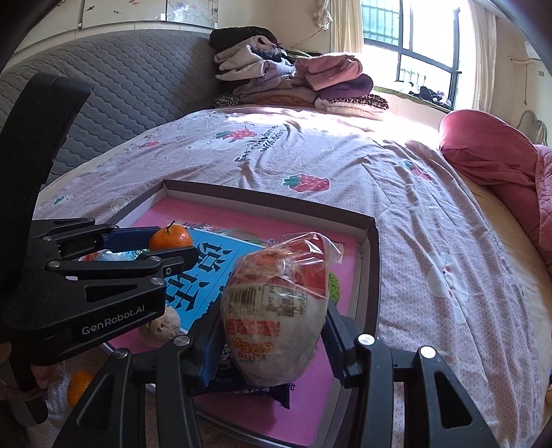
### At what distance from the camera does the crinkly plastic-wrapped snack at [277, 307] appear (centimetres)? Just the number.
7.7

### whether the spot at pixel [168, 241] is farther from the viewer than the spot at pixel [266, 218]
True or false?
false

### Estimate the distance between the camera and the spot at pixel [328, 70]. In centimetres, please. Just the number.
86.8

